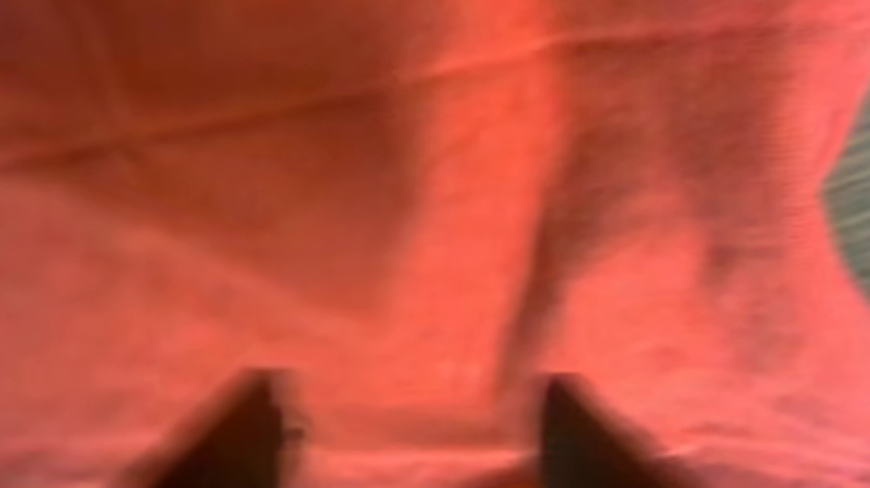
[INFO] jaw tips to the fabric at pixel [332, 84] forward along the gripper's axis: 2.4 in
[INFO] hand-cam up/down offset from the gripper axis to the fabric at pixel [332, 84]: up: 1.0 in
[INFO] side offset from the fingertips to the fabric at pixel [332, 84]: left: 0.6 in
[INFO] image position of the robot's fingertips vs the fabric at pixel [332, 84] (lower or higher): lower
